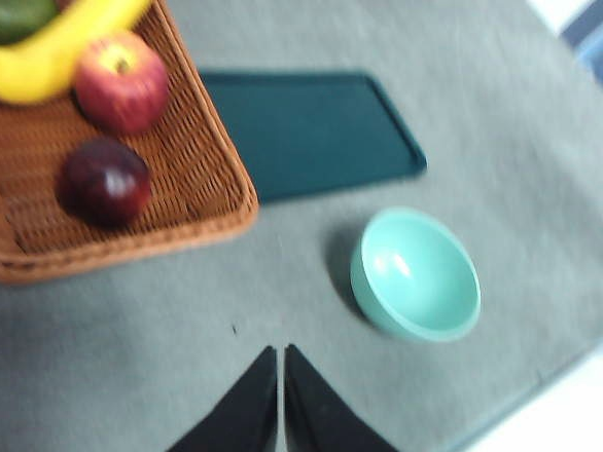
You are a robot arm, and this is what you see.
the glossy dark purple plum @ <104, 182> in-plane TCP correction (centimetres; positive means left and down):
(11.7, -0.3)
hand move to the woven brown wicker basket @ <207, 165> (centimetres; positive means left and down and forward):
(6.1, -0.1, 27.2)
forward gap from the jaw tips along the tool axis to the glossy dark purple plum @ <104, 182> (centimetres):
19.9
